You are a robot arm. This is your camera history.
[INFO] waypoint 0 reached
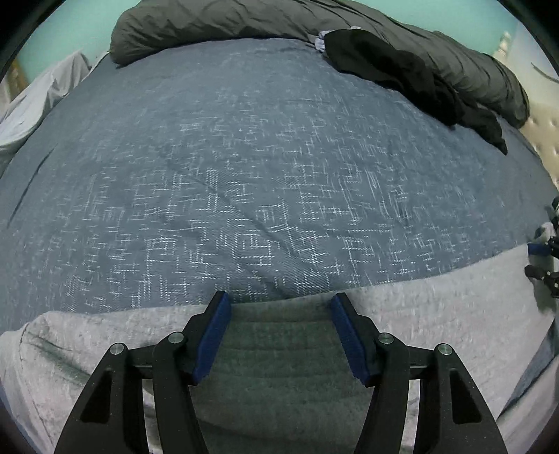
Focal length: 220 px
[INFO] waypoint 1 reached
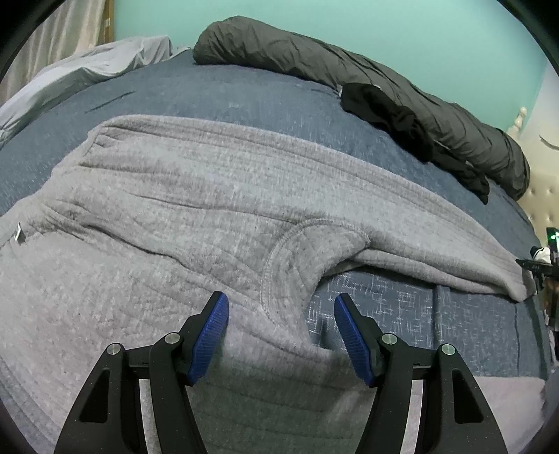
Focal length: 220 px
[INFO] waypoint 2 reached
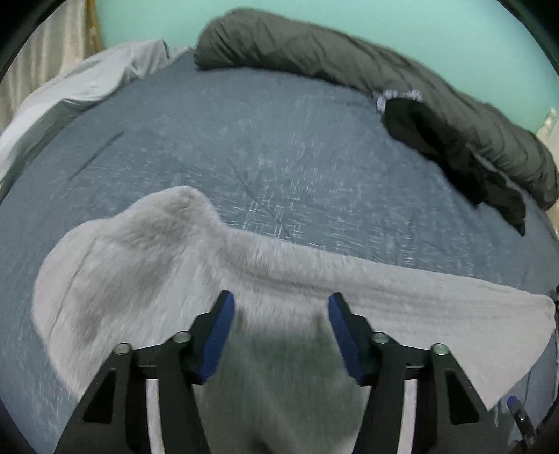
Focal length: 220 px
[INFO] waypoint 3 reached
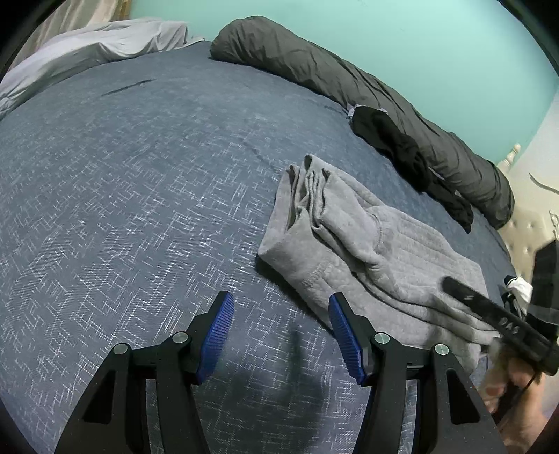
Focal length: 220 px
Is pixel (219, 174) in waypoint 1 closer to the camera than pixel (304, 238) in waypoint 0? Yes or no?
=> No.
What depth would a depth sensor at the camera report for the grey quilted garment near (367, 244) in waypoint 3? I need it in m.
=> 0.186 m.
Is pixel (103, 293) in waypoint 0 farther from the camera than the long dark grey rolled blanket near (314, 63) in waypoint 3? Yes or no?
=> No.
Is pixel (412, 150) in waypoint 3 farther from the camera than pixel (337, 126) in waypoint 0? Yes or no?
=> Yes.
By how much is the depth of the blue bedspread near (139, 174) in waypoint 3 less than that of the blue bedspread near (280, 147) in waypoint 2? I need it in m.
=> 0.117 m.
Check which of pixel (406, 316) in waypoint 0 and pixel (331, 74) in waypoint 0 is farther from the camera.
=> Pixel (331, 74) in waypoint 0.
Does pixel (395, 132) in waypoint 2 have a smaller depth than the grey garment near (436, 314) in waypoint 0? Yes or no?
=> No.
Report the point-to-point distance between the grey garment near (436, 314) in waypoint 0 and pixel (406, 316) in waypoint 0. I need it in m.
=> 0.031 m.
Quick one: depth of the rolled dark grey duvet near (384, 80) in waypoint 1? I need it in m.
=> 0.604 m.
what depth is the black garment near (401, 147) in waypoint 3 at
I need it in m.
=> 0.501 m.
